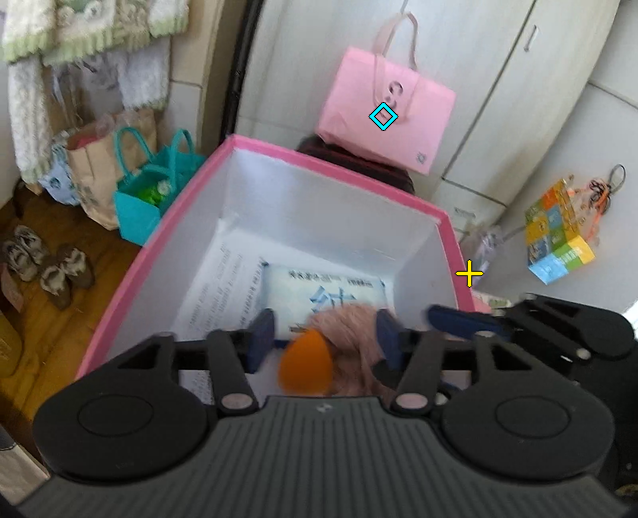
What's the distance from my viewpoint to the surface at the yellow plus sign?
Looks like 109.3 cm.
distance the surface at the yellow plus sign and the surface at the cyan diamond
About 73.6 cm.
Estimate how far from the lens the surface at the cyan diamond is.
Roughly 69.4 cm from the viewpoint.
